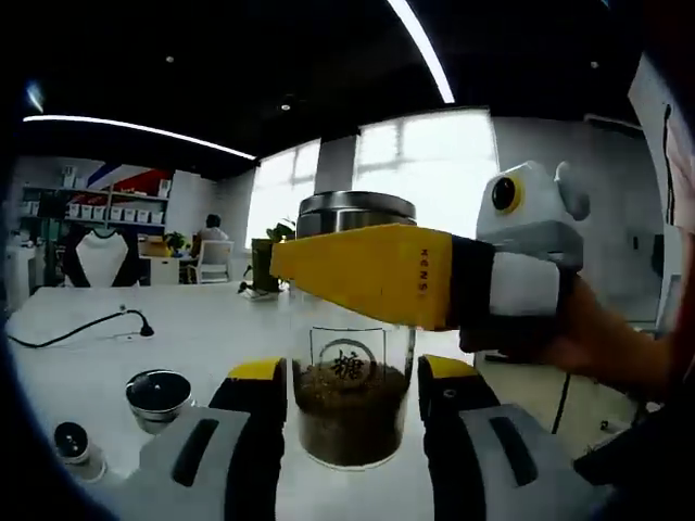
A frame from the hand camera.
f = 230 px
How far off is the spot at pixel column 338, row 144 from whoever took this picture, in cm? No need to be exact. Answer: Looking through the camera, the spot at pixel column 338, row 144 is about 288 cm away.
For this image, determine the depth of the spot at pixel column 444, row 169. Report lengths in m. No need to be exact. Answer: From where the picture was taken, the spot at pixel column 444, row 169 is about 2.18 m away.
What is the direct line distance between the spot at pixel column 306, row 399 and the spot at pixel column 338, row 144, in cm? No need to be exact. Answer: distance from the spot at pixel column 306, row 399 to the spot at pixel column 338, row 144 is roughly 324 cm
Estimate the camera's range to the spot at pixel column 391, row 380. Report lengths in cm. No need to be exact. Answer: Measured from the camera, the spot at pixel column 391, row 380 is 8 cm away.
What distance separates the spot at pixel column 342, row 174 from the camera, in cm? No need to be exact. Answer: From where the picture was taken, the spot at pixel column 342, row 174 is about 282 cm away.
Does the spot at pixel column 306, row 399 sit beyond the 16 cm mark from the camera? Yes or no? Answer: no
